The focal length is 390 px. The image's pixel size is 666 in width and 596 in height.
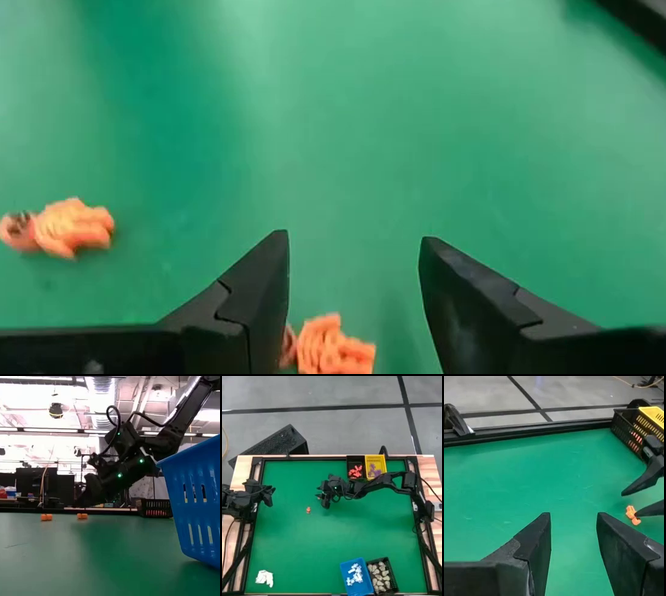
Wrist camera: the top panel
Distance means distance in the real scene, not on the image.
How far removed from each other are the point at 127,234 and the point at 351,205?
8.0 centimetres

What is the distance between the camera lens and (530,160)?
6.46 inches

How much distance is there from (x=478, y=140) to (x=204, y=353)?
0.15m

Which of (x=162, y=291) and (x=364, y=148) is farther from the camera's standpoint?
(x=364, y=148)

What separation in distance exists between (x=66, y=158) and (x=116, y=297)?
0.212 ft

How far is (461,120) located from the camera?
0.17 m

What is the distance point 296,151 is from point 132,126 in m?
0.07

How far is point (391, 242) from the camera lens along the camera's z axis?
138 millimetres

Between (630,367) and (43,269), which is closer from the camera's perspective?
(630,367)

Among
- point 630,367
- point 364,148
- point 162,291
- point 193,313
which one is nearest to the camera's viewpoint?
point 630,367

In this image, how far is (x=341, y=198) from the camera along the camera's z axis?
0.15 meters

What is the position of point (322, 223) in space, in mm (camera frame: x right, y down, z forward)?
(-4, 13, 140)

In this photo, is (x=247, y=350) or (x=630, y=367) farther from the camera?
(x=247, y=350)

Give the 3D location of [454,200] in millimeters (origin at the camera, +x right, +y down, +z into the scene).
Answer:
(46, 5, 150)

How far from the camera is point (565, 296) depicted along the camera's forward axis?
0.429ft

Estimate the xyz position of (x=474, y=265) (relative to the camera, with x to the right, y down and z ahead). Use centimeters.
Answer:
(3.0, 1.7, 8.4)

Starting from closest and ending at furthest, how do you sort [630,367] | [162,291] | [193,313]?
[630,367], [193,313], [162,291]

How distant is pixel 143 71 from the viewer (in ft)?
0.58

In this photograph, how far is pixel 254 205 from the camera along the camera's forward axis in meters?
0.14

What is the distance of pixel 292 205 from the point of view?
0.14 meters

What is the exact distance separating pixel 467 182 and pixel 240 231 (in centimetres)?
8.9

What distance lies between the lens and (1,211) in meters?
0.13

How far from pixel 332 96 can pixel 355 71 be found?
2.1 centimetres
